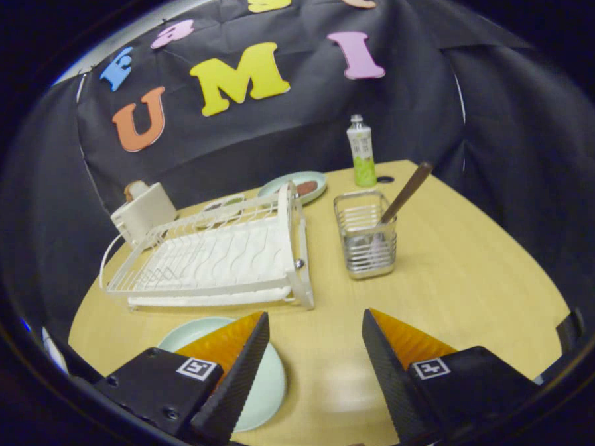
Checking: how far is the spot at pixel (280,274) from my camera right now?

33 cm

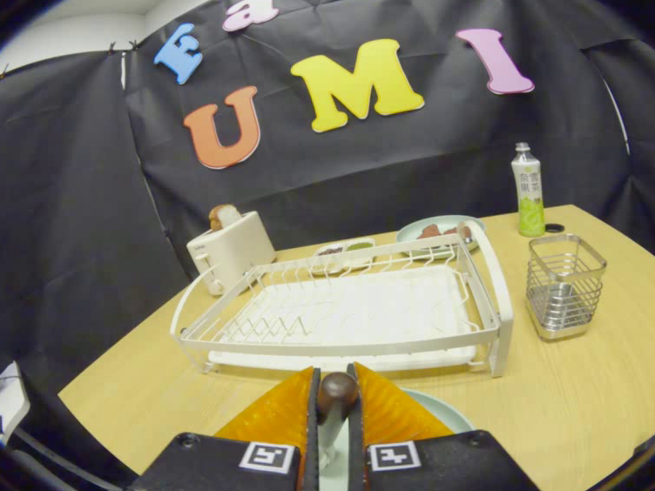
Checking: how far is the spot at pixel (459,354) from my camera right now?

25 cm

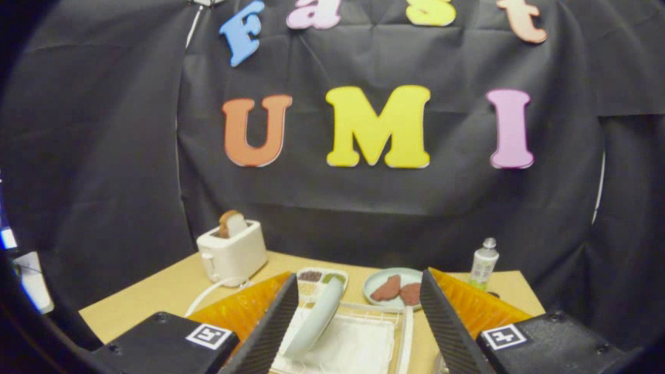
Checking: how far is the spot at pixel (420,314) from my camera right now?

50 cm

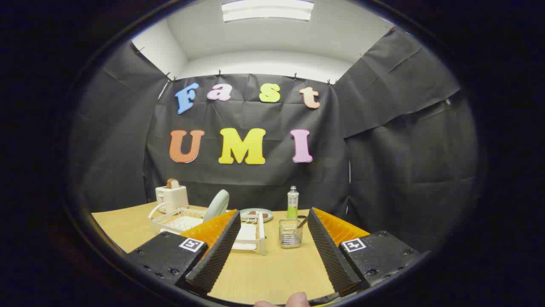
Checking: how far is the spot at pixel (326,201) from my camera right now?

100 cm

